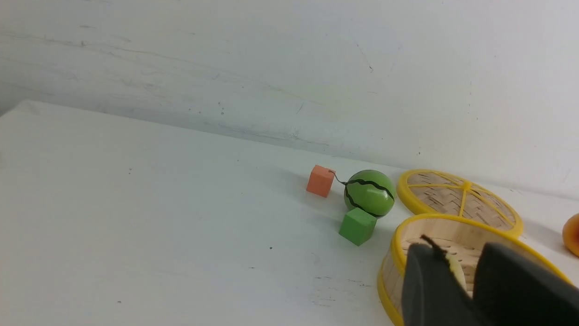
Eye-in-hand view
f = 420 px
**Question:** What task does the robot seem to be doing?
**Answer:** Handling something at the round basket

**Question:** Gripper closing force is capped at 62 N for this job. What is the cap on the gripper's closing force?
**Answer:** The closing force is capped at 62 N.

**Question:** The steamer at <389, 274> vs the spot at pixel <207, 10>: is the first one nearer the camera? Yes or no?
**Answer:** yes

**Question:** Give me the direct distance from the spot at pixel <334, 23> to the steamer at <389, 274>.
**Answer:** around 447 mm

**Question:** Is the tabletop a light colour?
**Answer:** Yes, it is.

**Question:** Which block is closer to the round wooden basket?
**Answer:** The green block is next to the basket.

